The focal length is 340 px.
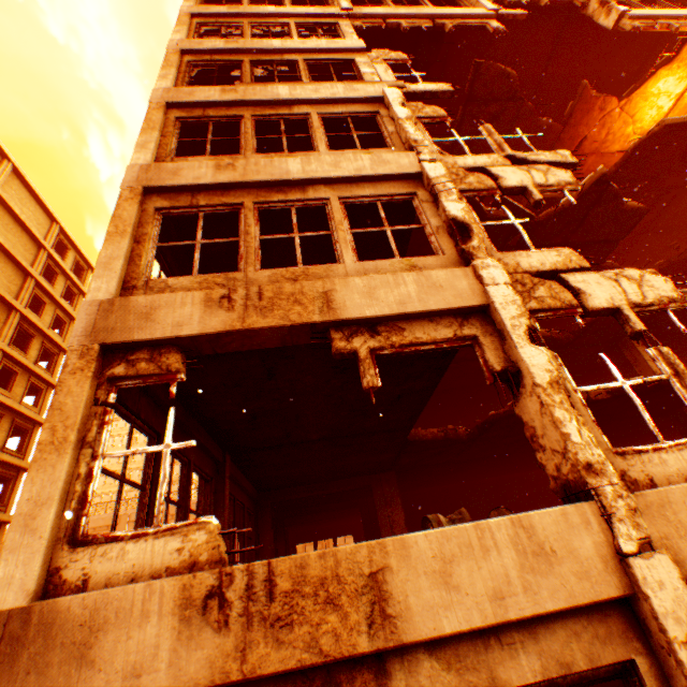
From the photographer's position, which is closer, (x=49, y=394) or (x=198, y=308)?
(x=198, y=308)

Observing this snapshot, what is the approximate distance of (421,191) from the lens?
5.87 meters

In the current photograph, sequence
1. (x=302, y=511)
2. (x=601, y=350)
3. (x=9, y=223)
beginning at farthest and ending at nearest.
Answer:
(x=9, y=223) > (x=302, y=511) > (x=601, y=350)

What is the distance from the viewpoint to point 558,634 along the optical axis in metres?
2.66

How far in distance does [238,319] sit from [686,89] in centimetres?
2211

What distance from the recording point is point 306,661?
243 cm

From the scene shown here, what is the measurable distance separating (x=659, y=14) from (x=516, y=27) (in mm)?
4838

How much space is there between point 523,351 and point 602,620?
2.40 metres

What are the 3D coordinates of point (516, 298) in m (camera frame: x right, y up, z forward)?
(2.18, 0.56, 4.32)

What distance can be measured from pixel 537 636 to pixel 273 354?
13.3 feet

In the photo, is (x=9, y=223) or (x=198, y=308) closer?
(x=198, y=308)

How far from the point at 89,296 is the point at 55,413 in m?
1.52

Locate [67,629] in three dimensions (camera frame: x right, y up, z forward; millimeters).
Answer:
(-1988, -2058, 2471)

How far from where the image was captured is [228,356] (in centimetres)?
488

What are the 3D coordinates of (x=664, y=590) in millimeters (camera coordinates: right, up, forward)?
(2508, -1930, 2680)

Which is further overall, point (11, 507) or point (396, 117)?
point (11, 507)

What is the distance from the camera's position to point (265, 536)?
11.5 metres

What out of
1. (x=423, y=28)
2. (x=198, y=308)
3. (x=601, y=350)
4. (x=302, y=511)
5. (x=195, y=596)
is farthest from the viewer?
(x=302, y=511)

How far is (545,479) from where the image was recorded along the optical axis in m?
17.7

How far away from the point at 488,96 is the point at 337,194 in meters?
12.5

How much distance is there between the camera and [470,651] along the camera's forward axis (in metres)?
2.59

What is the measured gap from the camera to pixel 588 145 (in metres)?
16.3

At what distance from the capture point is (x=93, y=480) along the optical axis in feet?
10.5
